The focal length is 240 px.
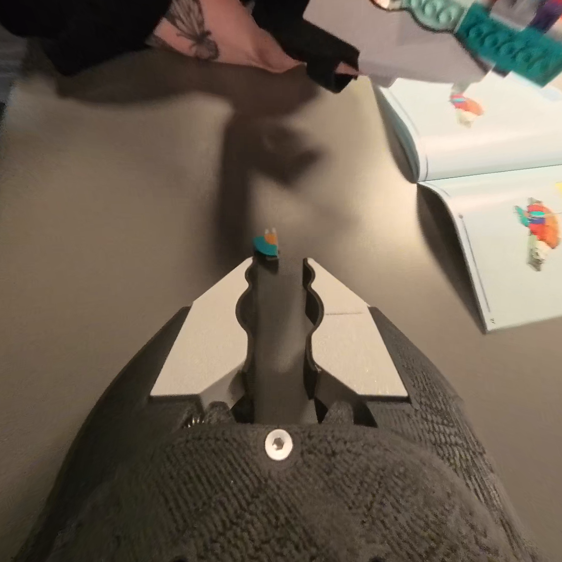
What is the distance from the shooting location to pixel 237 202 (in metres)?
0.18

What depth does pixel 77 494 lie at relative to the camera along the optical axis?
47 millimetres

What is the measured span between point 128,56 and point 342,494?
1.103ft

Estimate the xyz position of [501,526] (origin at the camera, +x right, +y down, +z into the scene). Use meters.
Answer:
(0.040, 0.044, 0.042)

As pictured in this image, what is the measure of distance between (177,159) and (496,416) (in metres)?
0.28

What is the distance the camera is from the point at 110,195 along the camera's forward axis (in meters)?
0.17

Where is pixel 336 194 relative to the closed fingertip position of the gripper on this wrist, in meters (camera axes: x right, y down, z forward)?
(0.044, -0.054, 0.032)

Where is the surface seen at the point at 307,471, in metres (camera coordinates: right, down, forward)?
(0.005, 0.037, 0.046)

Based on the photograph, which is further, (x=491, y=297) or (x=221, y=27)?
(x=221, y=27)

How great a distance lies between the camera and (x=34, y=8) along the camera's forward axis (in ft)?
0.58

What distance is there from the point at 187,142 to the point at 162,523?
221mm

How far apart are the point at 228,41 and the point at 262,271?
0.20 meters

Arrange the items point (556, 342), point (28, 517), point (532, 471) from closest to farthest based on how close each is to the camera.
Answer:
point (28, 517) → point (532, 471) → point (556, 342)

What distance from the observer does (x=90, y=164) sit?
177 mm

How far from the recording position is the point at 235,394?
0.236 ft

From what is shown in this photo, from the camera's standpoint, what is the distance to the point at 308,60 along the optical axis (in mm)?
144

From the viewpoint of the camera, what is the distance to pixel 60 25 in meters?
0.18

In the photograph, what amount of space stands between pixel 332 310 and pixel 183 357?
56 mm

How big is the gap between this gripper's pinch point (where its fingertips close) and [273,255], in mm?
7

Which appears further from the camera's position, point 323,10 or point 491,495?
point 323,10

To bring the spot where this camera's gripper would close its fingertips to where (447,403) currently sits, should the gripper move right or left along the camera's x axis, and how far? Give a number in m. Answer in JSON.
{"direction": "right", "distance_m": 0.043}

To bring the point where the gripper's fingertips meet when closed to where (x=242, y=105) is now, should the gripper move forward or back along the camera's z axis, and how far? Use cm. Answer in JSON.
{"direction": "forward", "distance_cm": 5.4}

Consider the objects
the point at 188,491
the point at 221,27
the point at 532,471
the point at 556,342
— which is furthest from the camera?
the point at 221,27

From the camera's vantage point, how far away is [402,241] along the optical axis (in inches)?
6.91

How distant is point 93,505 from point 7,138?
26.6cm

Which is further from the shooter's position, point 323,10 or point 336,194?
point 336,194

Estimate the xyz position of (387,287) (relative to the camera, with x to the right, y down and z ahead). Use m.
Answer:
(0.074, 0.005, 0.163)
